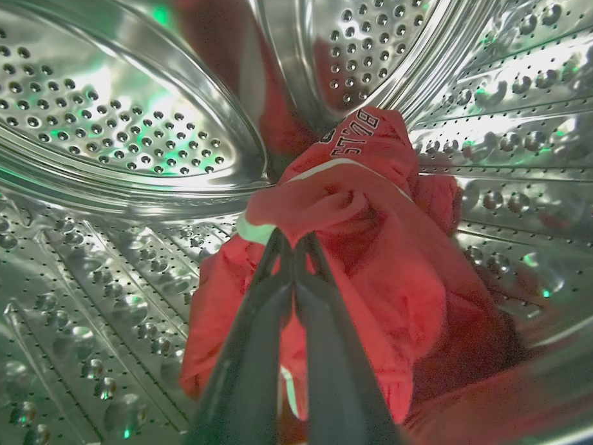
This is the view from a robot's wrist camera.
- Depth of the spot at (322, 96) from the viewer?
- 12.9 inches
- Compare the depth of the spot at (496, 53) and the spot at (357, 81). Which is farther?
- the spot at (357, 81)
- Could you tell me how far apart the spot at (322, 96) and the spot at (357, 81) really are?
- 1.5 inches
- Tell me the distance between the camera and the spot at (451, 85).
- 12.2 inches
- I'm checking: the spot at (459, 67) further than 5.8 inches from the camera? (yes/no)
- yes
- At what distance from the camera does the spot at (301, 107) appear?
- 13.1 inches
